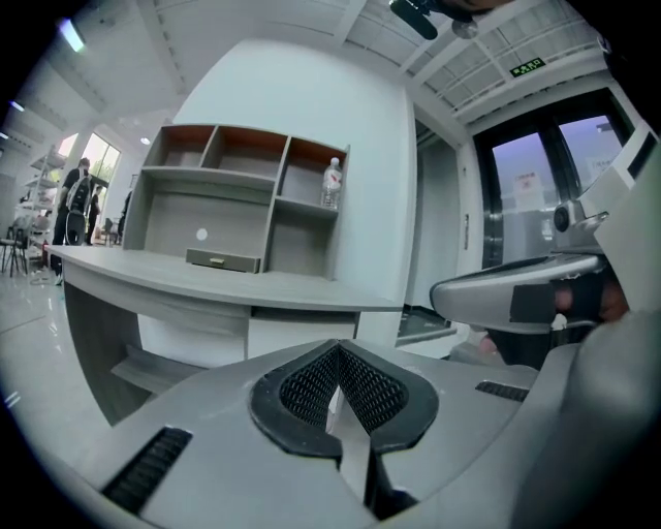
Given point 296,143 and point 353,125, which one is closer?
point 296,143

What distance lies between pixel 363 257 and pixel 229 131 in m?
0.832

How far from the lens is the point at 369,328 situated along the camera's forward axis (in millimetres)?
826

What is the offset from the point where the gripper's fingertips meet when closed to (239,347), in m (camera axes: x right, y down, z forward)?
(-0.188, 0.106, 0.135)

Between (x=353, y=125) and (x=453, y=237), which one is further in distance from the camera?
(x=453, y=237)

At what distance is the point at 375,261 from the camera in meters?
0.814

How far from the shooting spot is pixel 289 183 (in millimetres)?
636

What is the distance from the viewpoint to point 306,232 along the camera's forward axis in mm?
660

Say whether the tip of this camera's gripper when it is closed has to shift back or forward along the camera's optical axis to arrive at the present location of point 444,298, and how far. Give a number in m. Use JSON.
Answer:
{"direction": "back", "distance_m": 0.024}

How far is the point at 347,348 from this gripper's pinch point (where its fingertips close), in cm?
1.4

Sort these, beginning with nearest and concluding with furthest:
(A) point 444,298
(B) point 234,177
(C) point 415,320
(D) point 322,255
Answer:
(A) point 444,298 → (B) point 234,177 → (D) point 322,255 → (C) point 415,320

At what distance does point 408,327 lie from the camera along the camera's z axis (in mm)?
1300

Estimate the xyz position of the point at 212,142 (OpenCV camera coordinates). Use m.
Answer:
(-0.470, -0.461, 0.414)

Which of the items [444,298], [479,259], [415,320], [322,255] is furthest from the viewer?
[415,320]

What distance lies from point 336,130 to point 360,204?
0.435m

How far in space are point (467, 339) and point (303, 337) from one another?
1.793 meters

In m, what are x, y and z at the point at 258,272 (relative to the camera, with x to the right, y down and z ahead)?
(-0.254, 0.032, 0.487)

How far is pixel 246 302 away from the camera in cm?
20.8

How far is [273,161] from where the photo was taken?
603mm

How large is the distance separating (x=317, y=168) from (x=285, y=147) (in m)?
0.202

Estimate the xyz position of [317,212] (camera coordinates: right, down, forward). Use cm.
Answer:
(-7.2, -20.2, 60.8)

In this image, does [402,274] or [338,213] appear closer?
[338,213]

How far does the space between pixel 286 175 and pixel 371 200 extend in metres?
0.442

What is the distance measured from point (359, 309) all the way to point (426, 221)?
6.848 ft

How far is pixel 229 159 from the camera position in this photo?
0.537 metres

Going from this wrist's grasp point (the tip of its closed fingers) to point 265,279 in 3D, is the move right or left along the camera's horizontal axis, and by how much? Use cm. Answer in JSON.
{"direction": "left", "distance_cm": 19.2}

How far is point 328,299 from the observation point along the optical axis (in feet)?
0.933
